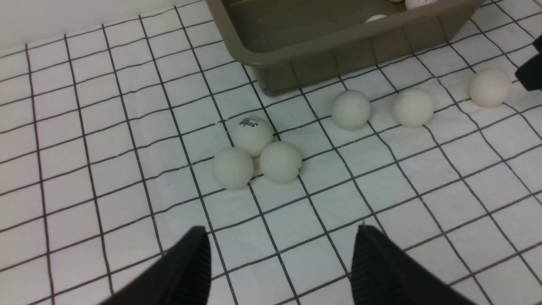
Find the depth of point <264, 73>. (in centimeters) -> 36.9cm
Camera-to-point <456, 253> range? (in centimeters) -> 33.3cm
Can you tell me which is farther away, point <154, 167> or point <48, 284>? -> point <154, 167>
What's the range from the camera to point <407, 177>? (in centimeters) -> 37.1cm
what depth is point <121, 263> at
(in centimeters) -> 33.5cm
For this image, determine the depth of point <78, 135>. (in centimeters) -> 40.8cm
